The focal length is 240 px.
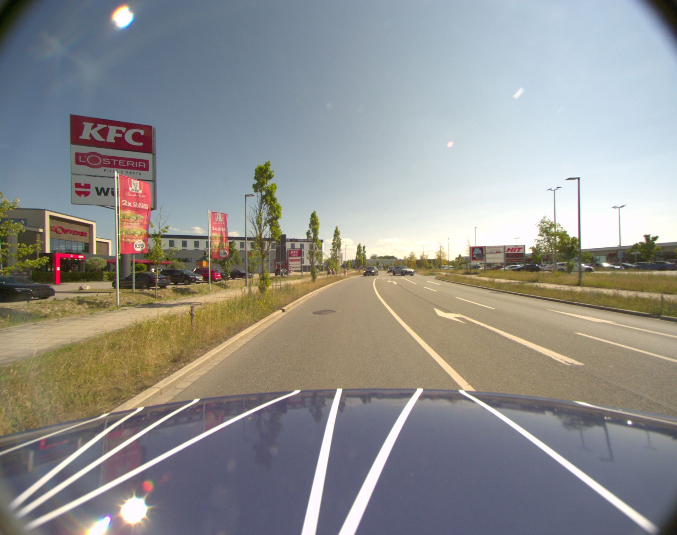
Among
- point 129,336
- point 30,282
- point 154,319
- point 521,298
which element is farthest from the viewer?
point 30,282

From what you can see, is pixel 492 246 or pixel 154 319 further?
pixel 492 246

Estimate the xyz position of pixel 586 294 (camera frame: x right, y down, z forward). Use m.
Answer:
(11.91, 1.17, 11.49)

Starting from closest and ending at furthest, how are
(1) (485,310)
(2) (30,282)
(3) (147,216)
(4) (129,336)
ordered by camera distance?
(4) (129,336) → (1) (485,310) → (3) (147,216) → (2) (30,282)

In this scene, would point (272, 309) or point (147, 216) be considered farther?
point (147, 216)

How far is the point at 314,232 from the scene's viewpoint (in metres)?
21.1

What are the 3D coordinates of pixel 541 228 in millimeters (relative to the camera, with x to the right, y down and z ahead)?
(17583, -3577, 20711)

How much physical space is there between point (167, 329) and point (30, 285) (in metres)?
15.3

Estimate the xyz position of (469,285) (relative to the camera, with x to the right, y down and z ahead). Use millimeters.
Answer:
(10382, 1188, 19022)

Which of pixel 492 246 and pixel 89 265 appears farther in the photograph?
pixel 492 246

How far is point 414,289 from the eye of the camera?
16.4 metres

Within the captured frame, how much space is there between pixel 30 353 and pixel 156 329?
78.9 inches

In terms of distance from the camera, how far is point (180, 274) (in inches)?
968

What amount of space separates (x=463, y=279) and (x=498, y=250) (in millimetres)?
20742

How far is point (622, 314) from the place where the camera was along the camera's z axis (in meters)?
7.58

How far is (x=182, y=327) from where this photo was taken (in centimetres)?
652

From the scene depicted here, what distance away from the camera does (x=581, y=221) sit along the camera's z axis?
1557 cm

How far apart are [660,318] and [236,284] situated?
31717mm

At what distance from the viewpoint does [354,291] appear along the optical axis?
16150 mm

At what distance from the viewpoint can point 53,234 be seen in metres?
33.0

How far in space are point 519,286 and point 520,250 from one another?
2762cm

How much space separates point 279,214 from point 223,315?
210 inches

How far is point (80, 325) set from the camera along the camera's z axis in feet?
22.3
